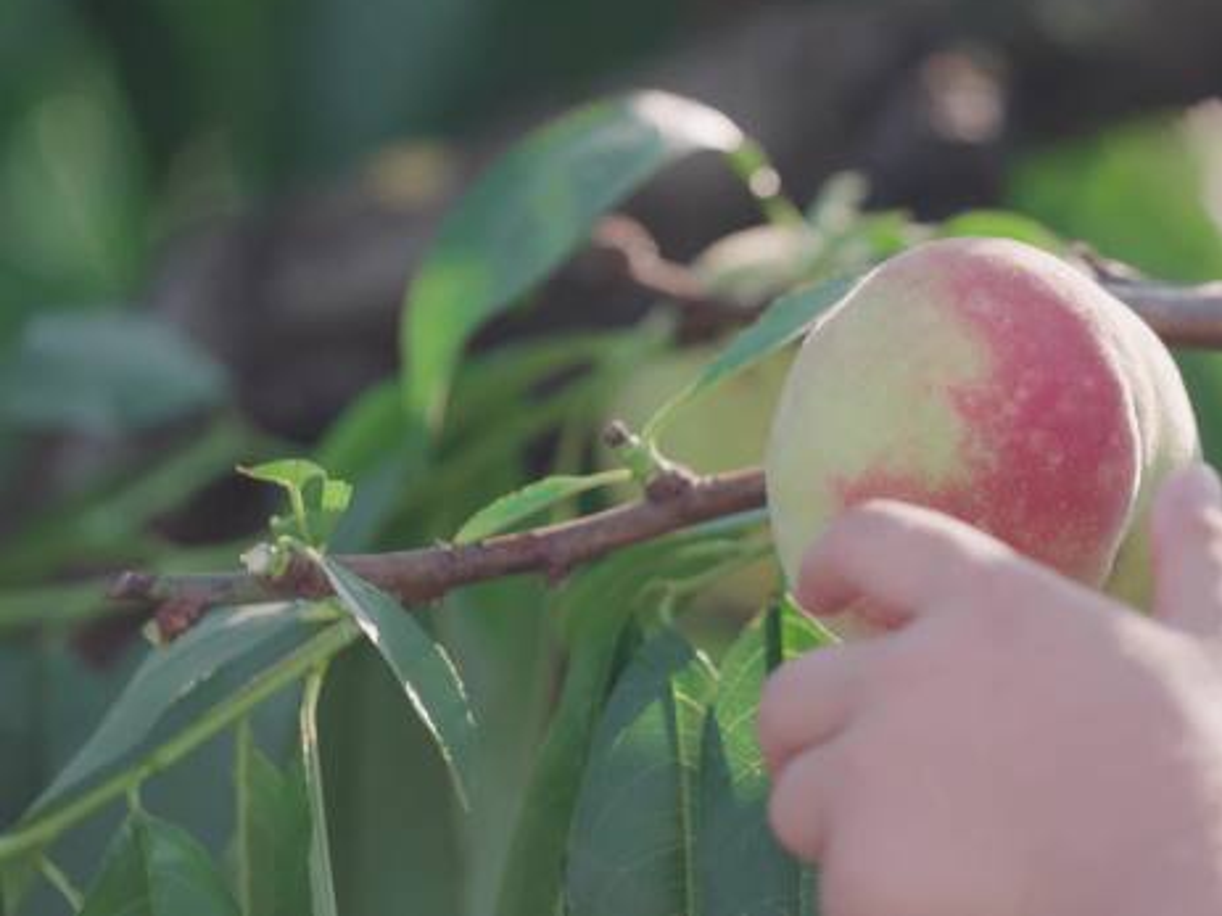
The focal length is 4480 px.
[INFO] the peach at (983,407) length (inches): 2.3
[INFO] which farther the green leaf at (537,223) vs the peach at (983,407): green leaf
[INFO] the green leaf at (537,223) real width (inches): 0.8
